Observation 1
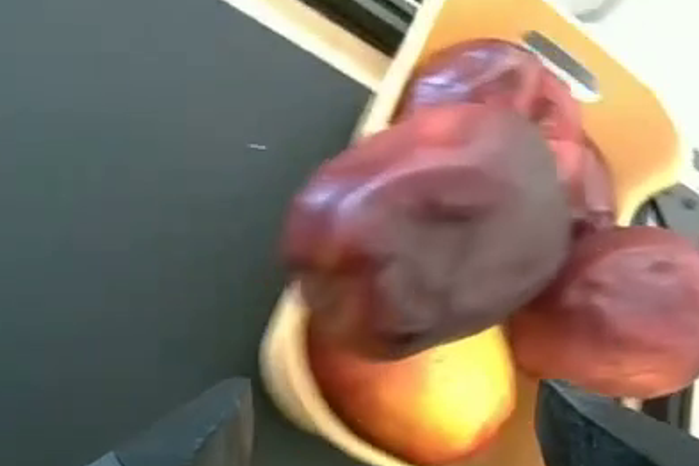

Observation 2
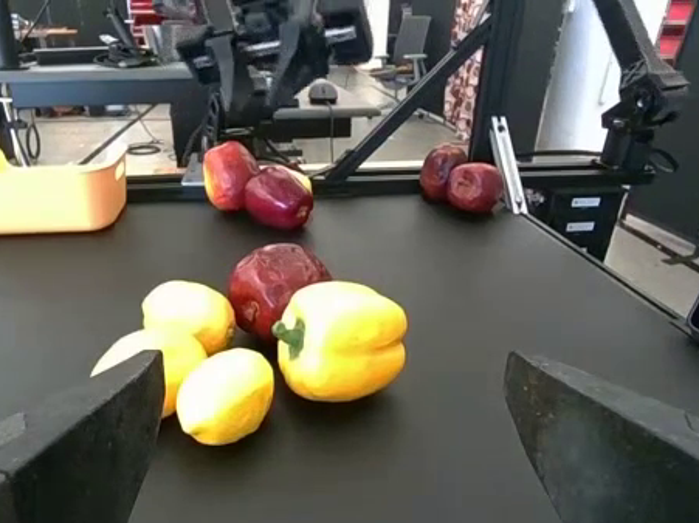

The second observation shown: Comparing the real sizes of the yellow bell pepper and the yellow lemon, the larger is the yellow bell pepper.
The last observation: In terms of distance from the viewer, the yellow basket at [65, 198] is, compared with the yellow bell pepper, farther.
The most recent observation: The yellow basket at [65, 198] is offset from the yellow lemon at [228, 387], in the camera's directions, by 22.0 cm to the left, 15.6 cm up and 27.7 cm forward.
